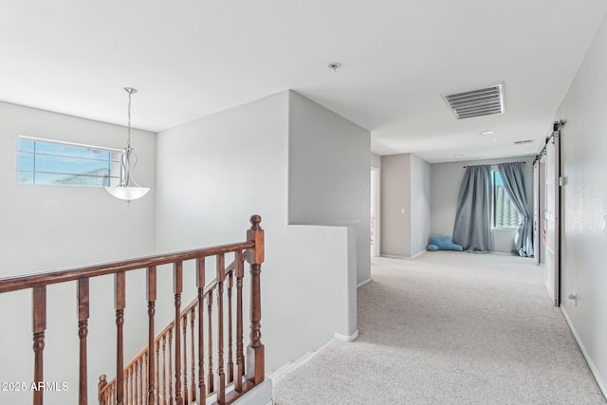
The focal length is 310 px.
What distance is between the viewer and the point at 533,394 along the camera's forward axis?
192 centimetres

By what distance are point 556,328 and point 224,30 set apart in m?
3.85

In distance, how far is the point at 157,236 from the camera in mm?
4805

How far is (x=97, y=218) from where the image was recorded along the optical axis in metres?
4.30

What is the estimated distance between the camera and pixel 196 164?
14.0 feet

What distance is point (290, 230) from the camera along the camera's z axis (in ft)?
10.4

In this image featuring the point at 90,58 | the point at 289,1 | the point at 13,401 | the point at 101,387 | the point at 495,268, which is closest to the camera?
the point at 289,1

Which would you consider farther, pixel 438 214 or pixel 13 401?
pixel 438 214

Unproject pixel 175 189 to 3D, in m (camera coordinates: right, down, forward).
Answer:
(-1.87, -0.19, 4.56)

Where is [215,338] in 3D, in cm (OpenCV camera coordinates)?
(-109, 169, 389)

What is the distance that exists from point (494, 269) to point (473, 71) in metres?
4.17

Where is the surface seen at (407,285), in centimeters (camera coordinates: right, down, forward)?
(152, 121, 457)

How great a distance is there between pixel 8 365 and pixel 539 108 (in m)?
6.77

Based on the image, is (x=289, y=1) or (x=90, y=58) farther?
(x=90, y=58)

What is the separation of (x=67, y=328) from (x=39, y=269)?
821 mm

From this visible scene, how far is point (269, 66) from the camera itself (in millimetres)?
2717

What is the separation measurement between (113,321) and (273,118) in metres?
3.61

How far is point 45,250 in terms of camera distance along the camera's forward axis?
3791 millimetres

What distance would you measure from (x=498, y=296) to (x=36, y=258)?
5707mm

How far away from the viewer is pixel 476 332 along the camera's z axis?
2.86 metres

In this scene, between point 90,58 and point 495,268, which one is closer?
point 90,58

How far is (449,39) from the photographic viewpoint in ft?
7.36

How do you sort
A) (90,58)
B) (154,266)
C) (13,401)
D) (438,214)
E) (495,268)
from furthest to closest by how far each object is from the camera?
(438,214) → (495,268) → (13,401) → (90,58) → (154,266)
